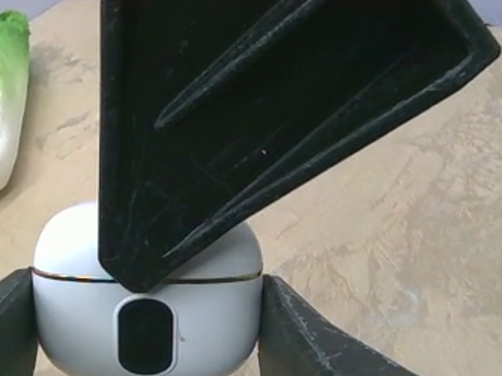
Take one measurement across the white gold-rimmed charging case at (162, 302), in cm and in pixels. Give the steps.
True size ≈ 5.1 cm
Edges: (33, 284), (259, 317)
Size in the image = sqrt((259 - 33)^2 + (317 - 284)^2) = 228 px
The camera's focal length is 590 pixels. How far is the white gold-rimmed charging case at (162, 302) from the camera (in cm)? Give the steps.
Depth = focal length * true size / size in the image = 590 * 5.1 / 228 = 13.2 cm
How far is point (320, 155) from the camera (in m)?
0.10
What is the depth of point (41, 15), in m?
0.85
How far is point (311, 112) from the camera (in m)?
0.10
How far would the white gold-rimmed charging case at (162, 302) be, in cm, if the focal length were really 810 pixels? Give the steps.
Depth = focal length * true size / size in the image = 810 * 5.1 / 228 = 18.1 cm
